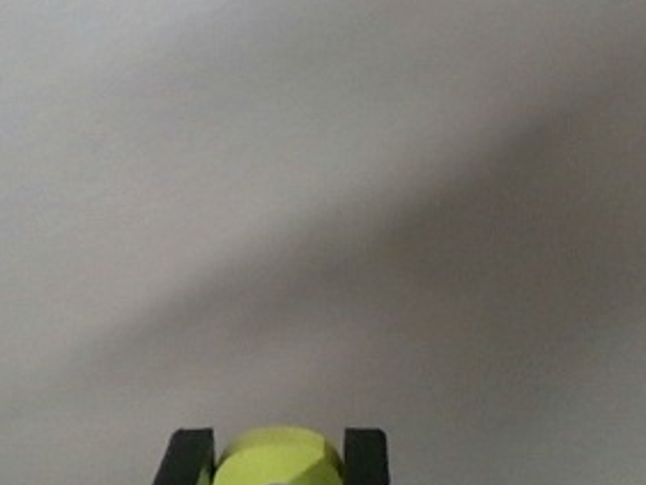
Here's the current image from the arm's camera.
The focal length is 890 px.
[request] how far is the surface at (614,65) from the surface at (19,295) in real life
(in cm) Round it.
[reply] Just about 18 cm.
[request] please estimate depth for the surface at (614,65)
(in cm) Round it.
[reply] Estimated at 24 cm.
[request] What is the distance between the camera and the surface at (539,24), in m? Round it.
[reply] About 0.23 m from the camera.
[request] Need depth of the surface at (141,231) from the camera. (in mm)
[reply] It's roughly 259 mm from the lens.
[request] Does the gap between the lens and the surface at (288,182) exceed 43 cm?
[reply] no
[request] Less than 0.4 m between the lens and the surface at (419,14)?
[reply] yes
